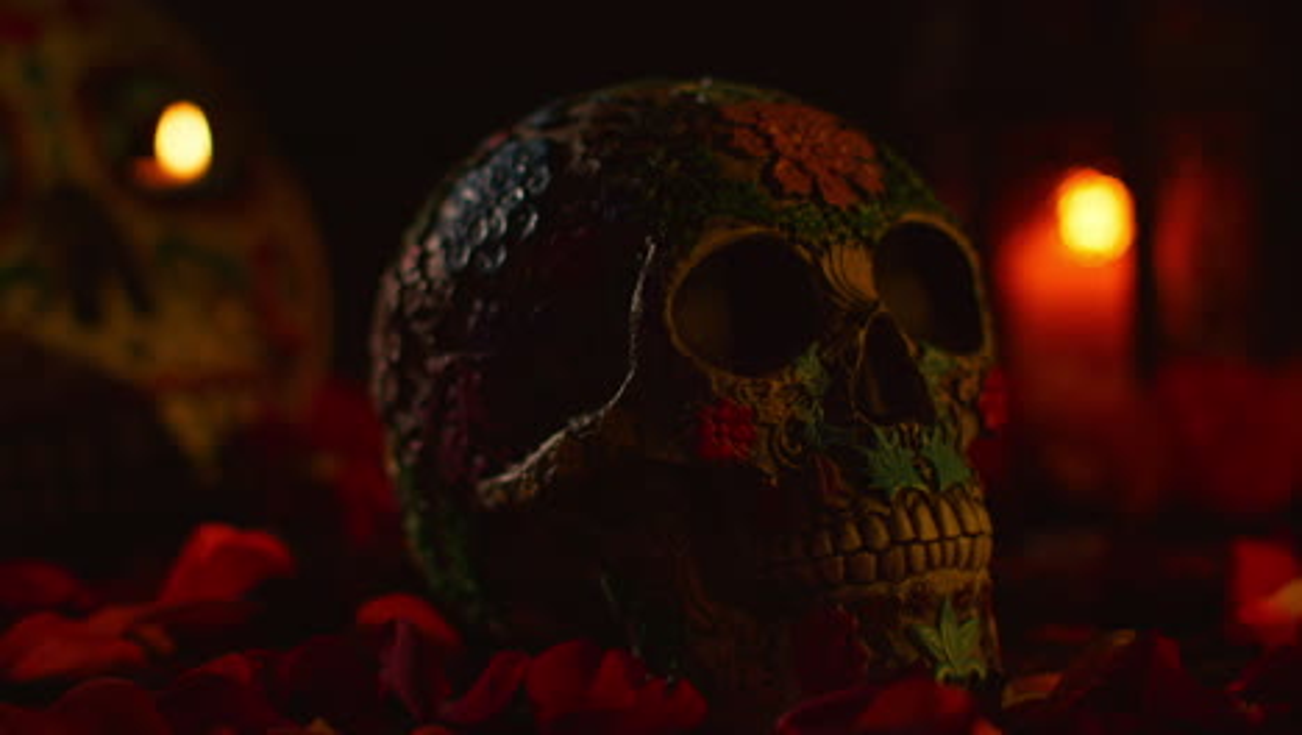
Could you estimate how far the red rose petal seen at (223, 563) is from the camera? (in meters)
~0.57m
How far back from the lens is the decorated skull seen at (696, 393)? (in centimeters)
~49cm
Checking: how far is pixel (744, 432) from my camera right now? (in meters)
~0.49m
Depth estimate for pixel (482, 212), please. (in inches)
~21in
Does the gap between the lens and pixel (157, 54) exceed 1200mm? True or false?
False
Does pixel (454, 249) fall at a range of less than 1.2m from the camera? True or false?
True
